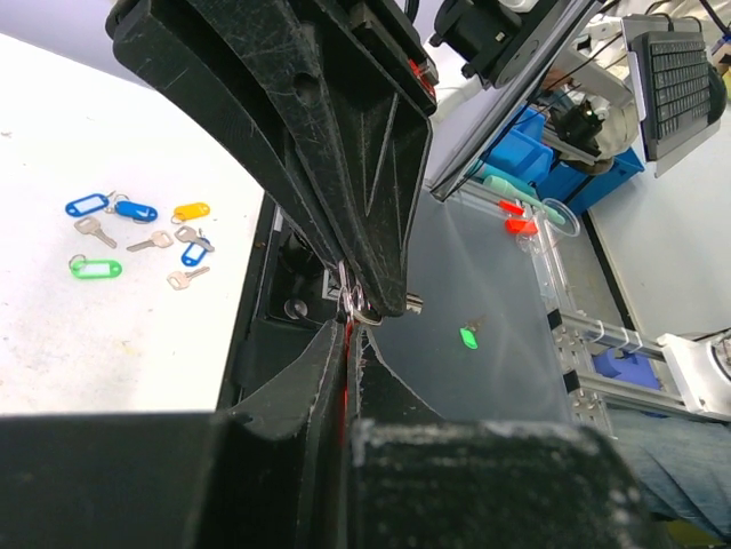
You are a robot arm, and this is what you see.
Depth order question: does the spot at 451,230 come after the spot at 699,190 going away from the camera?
no
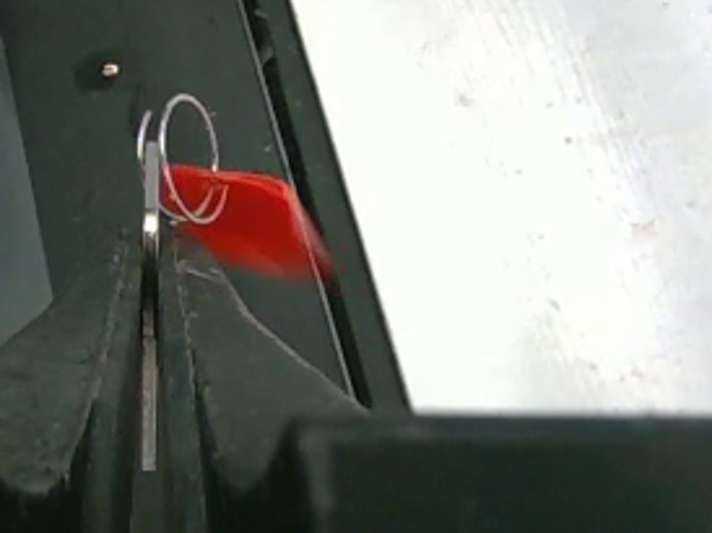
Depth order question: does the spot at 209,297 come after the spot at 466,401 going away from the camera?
no
